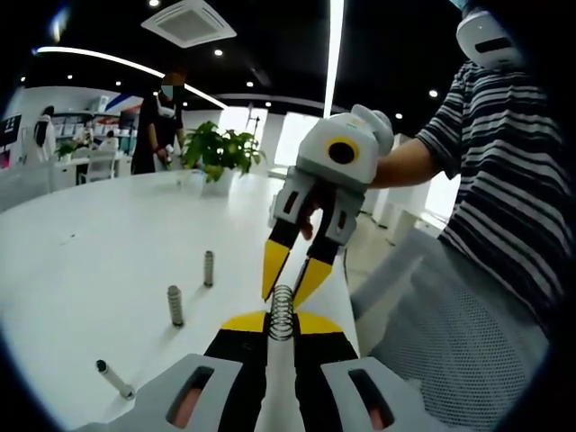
**Let me know the depth of the plant at (221, 148). (in metres)**
0.752

**From where this photo was taken, how far away is pixel (411, 175)? (in metres)**
0.281

**Give the 3D distance separating pixel (242, 313) and the plant at (221, 148). (in metres)**
0.721

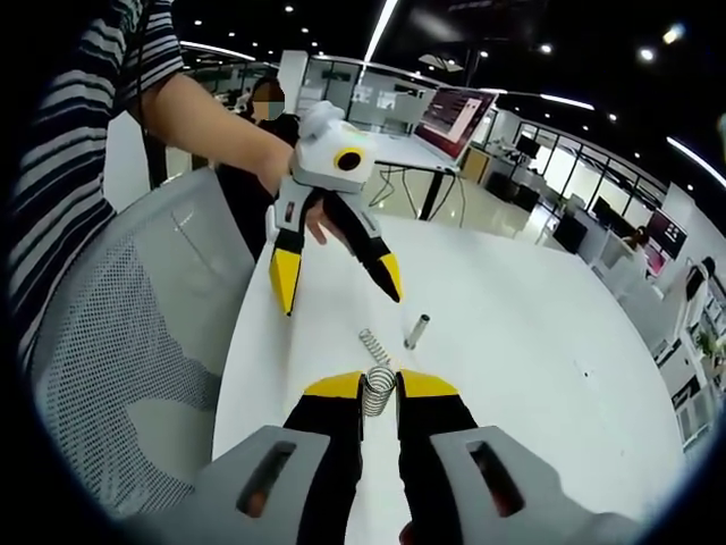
**Let me know the depth of the held spring at (377, 387). (in metres)**
0.115

**From where this photo was taken, how far away is pixel (500, 256)? (in metres)**
0.578

**Give the 3D distance separating pixel (499, 287) and the held spring at (377, 387). (in metres)**
0.430

